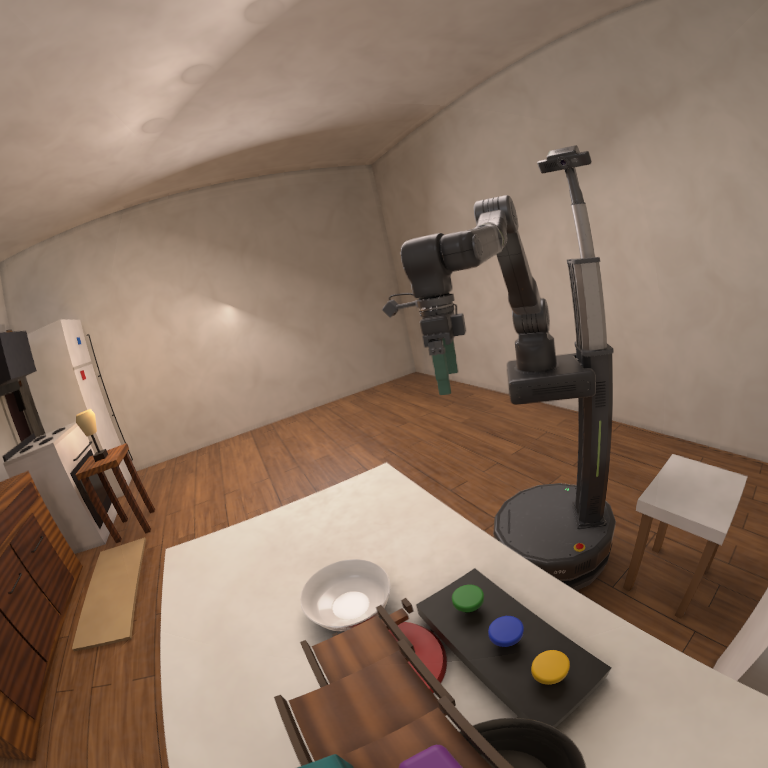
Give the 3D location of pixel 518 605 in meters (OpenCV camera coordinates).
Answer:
(0.235, 0.387, 0.510)

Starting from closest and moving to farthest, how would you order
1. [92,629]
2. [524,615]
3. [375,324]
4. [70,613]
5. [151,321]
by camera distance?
[524,615], [92,629], [70,613], [151,321], [375,324]

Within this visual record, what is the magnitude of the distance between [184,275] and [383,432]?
280.8 centimetres

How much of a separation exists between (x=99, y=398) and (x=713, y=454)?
216.43 inches

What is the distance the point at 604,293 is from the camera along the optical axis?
219.2 cm

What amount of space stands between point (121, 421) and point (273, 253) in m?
2.693

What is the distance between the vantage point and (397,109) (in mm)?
2689

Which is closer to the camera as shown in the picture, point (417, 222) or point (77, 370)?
point (77, 370)

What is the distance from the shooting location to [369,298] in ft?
14.981

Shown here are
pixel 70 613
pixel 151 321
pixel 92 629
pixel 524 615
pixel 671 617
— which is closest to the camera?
pixel 524 615

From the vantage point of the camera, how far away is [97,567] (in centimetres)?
176.2

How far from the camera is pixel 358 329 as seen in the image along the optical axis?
14.982ft

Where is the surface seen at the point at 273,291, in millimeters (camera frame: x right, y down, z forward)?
(-1306, -1093, 3989)

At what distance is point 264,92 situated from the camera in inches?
75.25

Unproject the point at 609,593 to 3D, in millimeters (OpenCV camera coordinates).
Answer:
(946, 879, 1107)

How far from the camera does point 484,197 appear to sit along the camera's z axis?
112.83 inches

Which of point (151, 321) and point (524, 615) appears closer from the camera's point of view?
point (524, 615)

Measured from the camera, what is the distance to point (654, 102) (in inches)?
48.66

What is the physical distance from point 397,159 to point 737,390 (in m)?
4.112

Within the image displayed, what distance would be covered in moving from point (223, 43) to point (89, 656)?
11.387 feet

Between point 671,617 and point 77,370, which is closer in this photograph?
point 671,617

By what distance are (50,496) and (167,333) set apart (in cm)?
221.3

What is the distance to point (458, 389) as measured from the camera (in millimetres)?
3966
